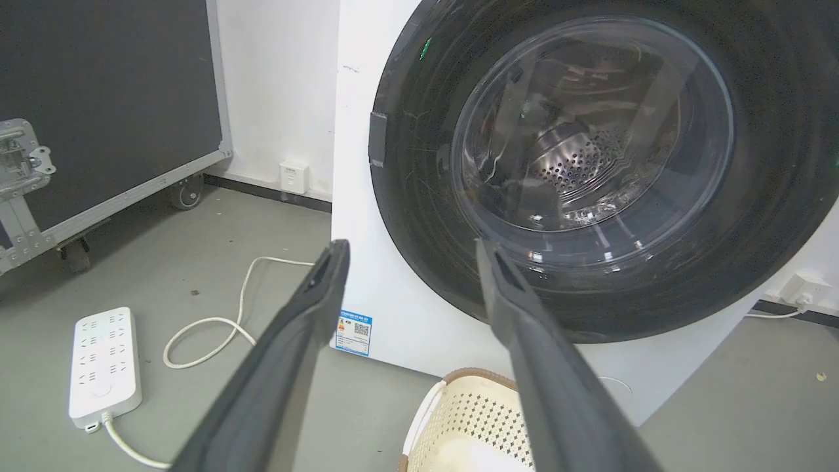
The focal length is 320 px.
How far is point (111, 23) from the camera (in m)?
0.623
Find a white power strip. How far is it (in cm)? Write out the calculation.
Position in the image: (105, 368)
Endpoints: (70, 373), (139, 366)
Size in the image = √((139 − 70)² + (373 − 366)²) = 69 px
Physical size ≈ 11.2 cm
Distance = focal length × physical size ÷ size in the image = 320 × 11.2 ÷ 69 = 51.9 cm
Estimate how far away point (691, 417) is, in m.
0.640
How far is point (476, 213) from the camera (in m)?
0.458
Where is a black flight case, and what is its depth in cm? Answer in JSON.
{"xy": [98, 98], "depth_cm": 64.2}
